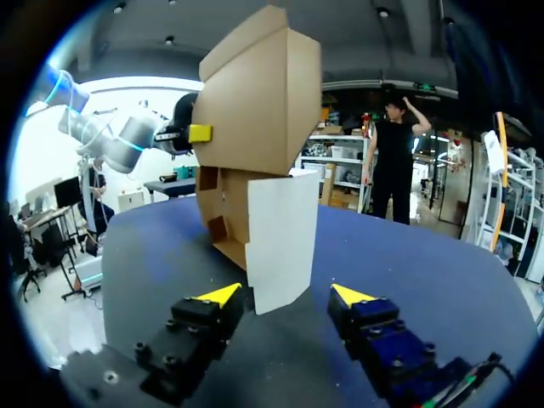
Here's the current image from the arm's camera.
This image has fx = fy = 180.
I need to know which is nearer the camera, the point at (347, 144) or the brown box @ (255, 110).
brown box @ (255, 110)
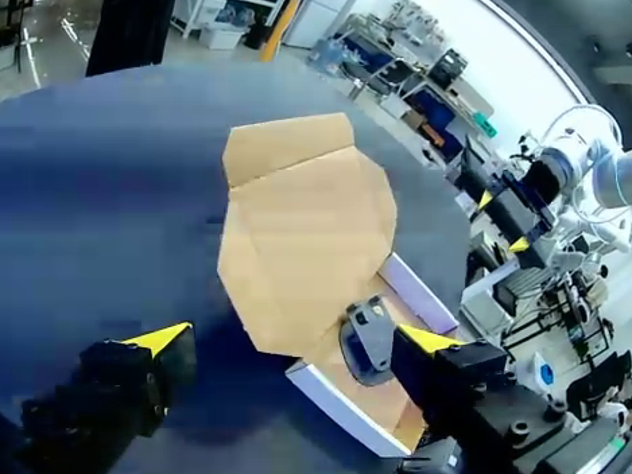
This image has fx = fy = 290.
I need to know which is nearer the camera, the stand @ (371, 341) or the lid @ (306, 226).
lid
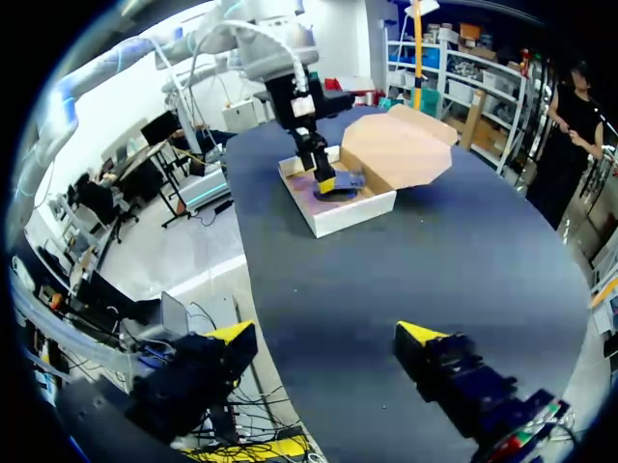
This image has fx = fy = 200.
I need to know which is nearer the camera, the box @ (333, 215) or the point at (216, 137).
box @ (333, 215)
